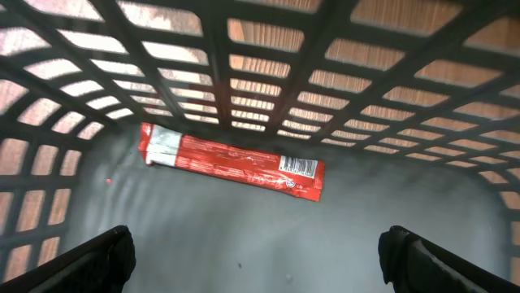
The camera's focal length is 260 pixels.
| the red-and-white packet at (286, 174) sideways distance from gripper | right 0.022 m |
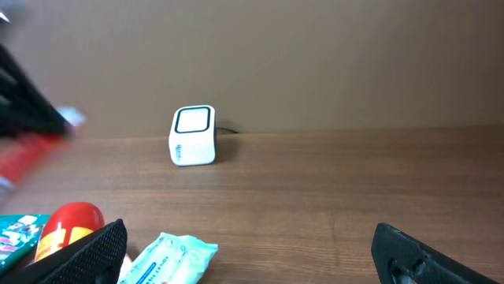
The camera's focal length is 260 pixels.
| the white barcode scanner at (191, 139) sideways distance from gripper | left 0.116 m |
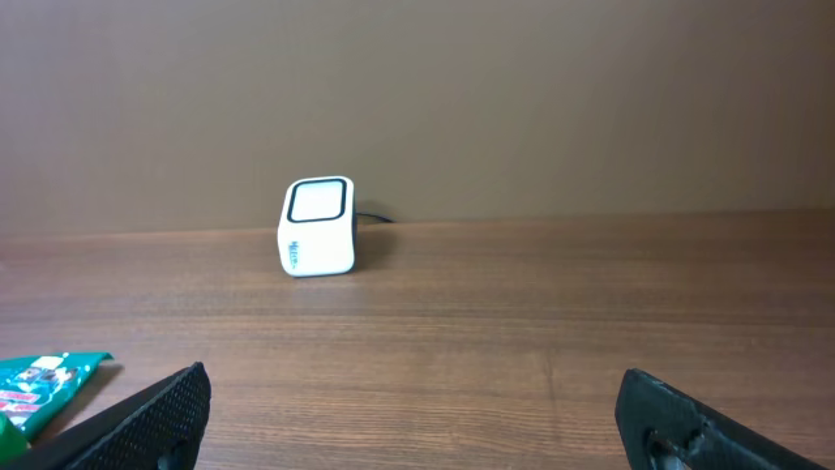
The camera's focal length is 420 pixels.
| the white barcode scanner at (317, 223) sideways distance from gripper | left 0.118 m |
